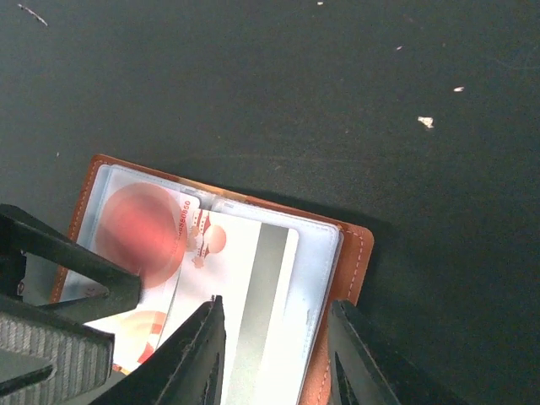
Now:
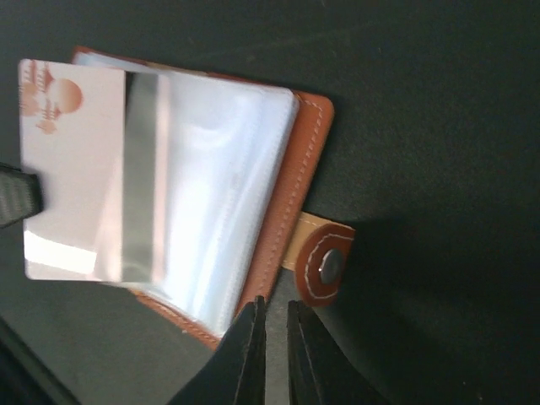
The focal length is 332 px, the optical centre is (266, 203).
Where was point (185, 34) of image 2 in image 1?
[213, 129]
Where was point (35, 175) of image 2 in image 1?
moved
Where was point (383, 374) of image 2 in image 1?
out of view
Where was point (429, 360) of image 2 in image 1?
out of view
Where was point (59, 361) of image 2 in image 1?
out of view
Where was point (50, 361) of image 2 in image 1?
out of view
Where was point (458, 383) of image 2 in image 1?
out of view
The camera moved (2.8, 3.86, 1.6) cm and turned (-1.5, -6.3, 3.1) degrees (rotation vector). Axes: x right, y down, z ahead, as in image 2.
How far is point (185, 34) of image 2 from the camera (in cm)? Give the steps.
Same point in image 1: (213, 129)
Lens distortion: small
Without the rotation = (213, 129) rotated by (1.5, 6.3, -3.1) degrees = (246, 123)
Parallax in y = 123 - 34 = 89 px
Pixels from centre = 123 - 203 = -80 px
Depth = (focal length * move down - pixels from centre * move ahead) / parallax = (332 * 3.86 - (-80) * 1.6) / 89 = (1281.52 - (-128)) / 89 = 1409.52 / 89 = 15.8 cm
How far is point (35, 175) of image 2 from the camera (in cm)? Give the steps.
Same point in image 1: it moved, so can't triangulate
Depth ≈ 12.5 cm
